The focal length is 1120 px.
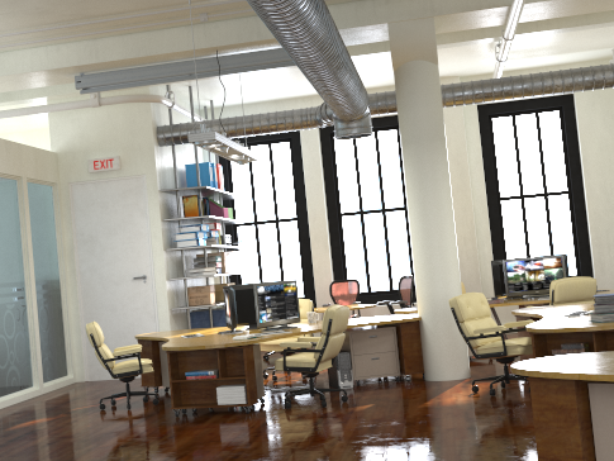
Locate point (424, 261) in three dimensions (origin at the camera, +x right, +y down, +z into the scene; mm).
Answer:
(1334, 356, 13287)

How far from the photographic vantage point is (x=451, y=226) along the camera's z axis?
43.8 feet

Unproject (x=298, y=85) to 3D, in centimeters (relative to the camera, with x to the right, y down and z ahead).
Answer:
(-17, -241, 1875)

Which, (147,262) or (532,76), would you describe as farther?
(147,262)

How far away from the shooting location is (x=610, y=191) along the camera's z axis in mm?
19533

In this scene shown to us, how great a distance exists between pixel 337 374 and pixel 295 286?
1.14 m

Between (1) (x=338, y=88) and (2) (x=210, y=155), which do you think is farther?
(2) (x=210, y=155)

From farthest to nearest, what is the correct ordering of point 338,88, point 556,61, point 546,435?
point 556,61 → point 338,88 → point 546,435

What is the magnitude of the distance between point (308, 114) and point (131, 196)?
2.91 meters

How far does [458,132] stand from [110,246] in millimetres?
6493

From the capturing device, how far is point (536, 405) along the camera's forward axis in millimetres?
6780

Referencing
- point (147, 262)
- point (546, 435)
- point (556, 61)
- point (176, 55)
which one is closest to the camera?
point (546, 435)

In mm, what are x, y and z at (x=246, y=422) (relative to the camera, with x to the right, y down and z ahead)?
(-595, 1848, 10867)

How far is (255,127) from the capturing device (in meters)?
16.7

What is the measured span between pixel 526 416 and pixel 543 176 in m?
10.5

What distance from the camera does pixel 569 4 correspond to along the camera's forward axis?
1322 centimetres

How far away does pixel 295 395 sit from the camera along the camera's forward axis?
1175 cm

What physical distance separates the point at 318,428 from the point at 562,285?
5199 millimetres

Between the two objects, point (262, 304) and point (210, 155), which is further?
point (210, 155)

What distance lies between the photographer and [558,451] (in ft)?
22.0

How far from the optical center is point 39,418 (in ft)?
40.7

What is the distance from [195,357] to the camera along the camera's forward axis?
11.9 meters

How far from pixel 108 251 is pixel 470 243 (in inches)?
251
